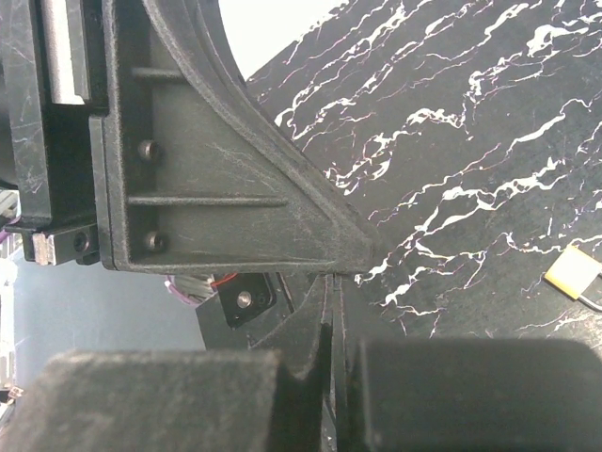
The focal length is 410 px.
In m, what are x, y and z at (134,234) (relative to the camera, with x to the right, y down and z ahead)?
(-0.052, 0.003, 0.133)

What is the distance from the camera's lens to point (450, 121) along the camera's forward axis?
0.434 meters

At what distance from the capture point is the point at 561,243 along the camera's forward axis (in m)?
0.339

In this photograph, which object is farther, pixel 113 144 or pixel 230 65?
pixel 230 65

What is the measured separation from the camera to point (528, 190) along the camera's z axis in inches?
14.50

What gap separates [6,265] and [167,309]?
430 mm

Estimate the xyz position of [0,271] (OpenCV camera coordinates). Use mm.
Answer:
(-547, 84, 794)

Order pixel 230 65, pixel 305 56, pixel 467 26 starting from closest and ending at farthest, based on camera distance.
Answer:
pixel 230 65, pixel 467 26, pixel 305 56

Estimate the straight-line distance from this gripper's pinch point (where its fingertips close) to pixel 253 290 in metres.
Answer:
0.358

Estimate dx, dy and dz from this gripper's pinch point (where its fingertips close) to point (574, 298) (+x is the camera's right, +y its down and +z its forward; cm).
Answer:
(22.4, 4.2, 17.2)

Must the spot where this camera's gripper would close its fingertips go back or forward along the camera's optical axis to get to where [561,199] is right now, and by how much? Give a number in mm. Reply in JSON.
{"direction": "forward", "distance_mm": 201}

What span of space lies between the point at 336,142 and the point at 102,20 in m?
0.404

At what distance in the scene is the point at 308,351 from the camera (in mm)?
77

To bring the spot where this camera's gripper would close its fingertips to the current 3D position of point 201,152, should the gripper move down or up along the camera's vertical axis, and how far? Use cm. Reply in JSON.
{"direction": "up", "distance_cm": 4.3}

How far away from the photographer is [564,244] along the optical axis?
33.8 centimetres

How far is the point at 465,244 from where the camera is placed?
0.384 m

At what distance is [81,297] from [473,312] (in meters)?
0.596

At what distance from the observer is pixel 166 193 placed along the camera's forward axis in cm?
13.6

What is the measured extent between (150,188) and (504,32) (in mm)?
452

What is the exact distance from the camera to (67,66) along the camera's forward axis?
11.8 cm

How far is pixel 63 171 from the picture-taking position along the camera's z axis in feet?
0.410

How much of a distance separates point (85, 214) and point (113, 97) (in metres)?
0.038

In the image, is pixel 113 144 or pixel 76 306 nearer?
pixel 113 144

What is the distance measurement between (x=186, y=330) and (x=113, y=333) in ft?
0.473

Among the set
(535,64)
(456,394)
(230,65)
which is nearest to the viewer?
(456,394)

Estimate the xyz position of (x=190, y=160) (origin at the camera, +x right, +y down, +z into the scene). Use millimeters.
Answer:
(-35, -21, 136)

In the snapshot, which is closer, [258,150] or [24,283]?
[258,150]
